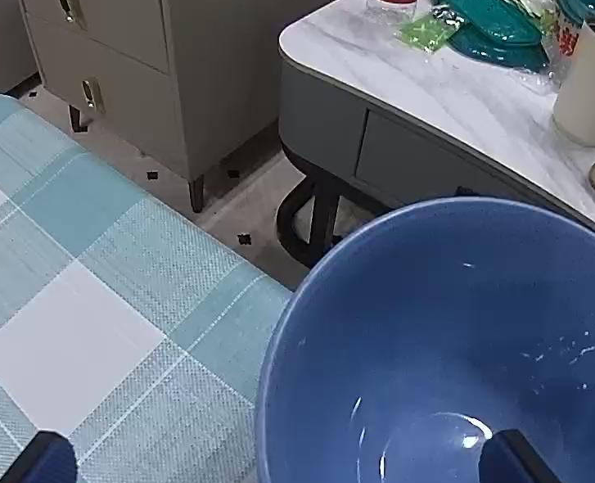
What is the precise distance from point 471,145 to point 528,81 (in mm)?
179

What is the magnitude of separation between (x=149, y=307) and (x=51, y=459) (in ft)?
0.508

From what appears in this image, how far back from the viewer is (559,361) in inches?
7.45

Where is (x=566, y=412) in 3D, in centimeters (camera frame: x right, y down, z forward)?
(11.8, 7.1, 18.7)

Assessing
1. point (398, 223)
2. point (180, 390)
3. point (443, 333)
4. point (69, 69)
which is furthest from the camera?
point (69, 69)

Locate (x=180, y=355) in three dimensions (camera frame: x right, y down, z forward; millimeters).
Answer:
(-55, 53, 227)

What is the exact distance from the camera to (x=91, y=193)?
0.283 m

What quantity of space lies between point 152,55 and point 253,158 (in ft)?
1.226

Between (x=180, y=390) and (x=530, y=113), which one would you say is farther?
(x=530, y=113)

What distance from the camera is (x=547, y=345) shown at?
0.191 metres

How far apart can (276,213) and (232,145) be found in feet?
0.493

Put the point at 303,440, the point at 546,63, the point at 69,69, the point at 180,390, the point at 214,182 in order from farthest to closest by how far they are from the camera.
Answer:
the point at 214,182
the point at 69,69
the point at 546,63
the point at 180,390
the point at 303,440

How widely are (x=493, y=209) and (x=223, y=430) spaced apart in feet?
0.475

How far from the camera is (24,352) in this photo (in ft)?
0.723

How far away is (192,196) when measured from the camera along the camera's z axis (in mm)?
833

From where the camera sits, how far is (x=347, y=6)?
0.621m

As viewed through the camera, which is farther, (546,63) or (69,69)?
(69,69)

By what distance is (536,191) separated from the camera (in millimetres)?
446

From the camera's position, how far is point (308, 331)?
151mm

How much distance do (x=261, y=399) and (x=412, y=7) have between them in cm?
59.0

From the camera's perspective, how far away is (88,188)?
0.285 meters

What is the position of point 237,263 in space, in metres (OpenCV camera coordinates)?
(-0.031, 0.011, 0.260)

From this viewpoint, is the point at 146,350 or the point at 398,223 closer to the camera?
the point at 398,223
